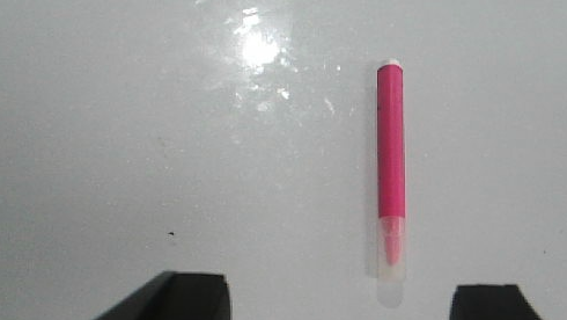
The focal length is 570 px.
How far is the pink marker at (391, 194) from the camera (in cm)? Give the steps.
Actual size ≈ 12.8 cm
Edge pixels: (391, 60), (391, 280)
Apparent size = 280 − 60 = 220 px
Depth = focal length × actual size / apparent size = 570 × 12.8 / 220 = 33.2 cm
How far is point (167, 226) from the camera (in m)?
0.309
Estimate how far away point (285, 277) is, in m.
0.309
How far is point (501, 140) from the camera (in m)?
0.348
